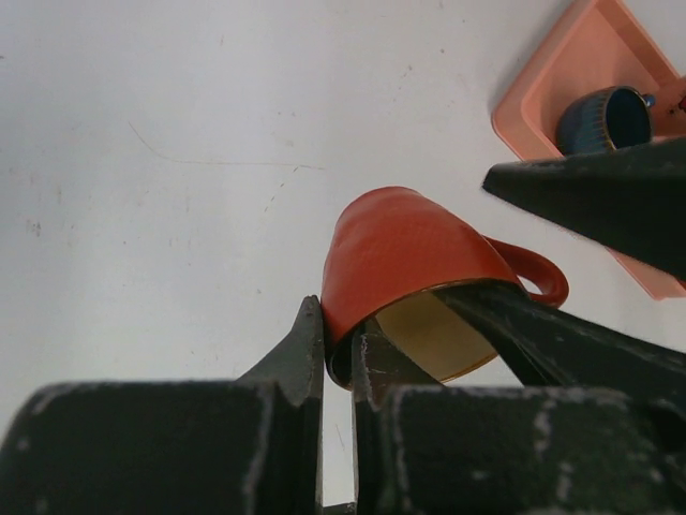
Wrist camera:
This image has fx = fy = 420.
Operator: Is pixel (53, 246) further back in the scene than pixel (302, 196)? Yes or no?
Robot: no
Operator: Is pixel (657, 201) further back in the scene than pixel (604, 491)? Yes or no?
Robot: yes
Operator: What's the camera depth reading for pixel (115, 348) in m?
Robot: 0.318 m
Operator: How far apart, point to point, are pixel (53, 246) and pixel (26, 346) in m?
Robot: 0.074 m
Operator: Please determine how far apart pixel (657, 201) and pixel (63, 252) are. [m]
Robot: 0.354 m
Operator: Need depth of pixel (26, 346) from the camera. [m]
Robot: 0.298 m
